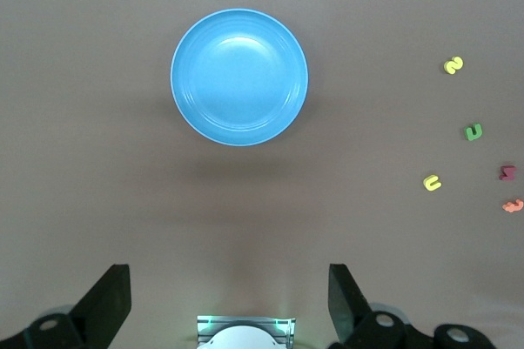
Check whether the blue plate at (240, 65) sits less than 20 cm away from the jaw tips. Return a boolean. false
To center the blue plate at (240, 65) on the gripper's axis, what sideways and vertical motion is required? left 0.6 cm / up 14.8 cm
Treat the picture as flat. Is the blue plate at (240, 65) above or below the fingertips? above
